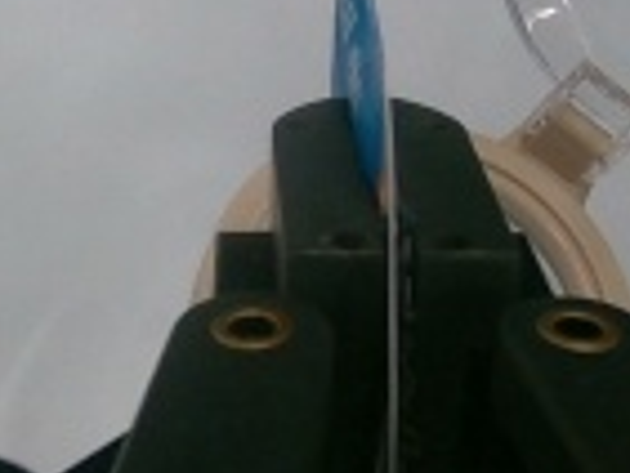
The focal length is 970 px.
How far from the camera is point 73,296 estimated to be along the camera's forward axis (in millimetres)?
253

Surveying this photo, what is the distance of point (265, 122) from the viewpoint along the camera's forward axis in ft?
0.937

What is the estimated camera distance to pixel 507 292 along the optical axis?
0.293 ft

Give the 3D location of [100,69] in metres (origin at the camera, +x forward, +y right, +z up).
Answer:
(0.281, -0.063, 0.049)

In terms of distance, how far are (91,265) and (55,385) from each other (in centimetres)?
3.4

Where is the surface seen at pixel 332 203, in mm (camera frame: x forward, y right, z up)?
(97, 2, 3)

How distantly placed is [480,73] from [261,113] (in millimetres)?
73

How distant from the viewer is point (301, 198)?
9.7 centimetres

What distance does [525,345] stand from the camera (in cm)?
7.7

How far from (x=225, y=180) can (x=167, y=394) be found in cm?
20.7

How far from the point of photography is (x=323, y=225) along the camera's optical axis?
0.305 ft

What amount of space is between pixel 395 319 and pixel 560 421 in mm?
23

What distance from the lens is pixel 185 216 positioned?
26.8 centimetres

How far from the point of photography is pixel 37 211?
260mm

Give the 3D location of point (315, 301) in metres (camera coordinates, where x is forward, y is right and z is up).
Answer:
(0.089, 0.000, -0.006)

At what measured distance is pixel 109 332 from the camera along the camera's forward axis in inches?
9.91
